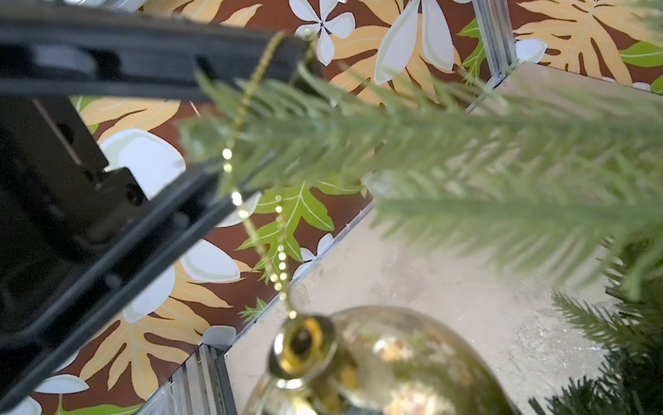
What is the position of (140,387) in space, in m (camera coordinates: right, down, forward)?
(-0.312, 0.280, 0.632)

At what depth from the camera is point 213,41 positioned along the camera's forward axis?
0.180 feet

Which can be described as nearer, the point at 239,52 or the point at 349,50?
the point at 239,52

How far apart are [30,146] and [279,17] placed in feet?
1.473

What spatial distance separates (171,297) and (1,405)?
0.555 metres

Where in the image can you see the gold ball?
(365, 414)

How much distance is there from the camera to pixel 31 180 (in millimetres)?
73

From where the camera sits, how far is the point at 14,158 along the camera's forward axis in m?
0.071

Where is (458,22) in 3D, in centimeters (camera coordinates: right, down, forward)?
(22.0, -29.3, 58.0)

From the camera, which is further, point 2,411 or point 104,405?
point 104,405

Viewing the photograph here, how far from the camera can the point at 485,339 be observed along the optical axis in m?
0.380

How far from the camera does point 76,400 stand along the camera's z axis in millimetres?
589

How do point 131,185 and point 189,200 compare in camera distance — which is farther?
point 131,185

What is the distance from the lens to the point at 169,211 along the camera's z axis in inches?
2.60

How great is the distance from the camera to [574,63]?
520 millimetres

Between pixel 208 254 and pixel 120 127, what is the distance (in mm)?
209

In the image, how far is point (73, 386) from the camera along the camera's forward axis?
0.578 metres

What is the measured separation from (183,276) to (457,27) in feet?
1.922
